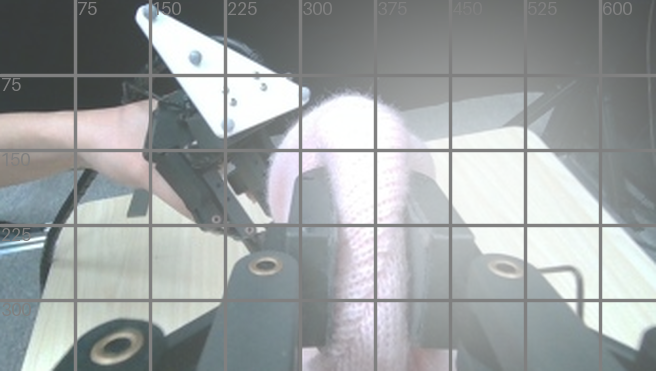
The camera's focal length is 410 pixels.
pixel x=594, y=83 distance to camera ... 127 cm.
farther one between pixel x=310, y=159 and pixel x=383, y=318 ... Pixel x=310, y=159.
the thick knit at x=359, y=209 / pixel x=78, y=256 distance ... 44 cm.
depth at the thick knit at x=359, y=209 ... 9 cm.
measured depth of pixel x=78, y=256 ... 43 cm.
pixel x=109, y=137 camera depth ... 27 cm.
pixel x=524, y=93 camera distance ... 153 cm.
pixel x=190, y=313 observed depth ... 39 cm.
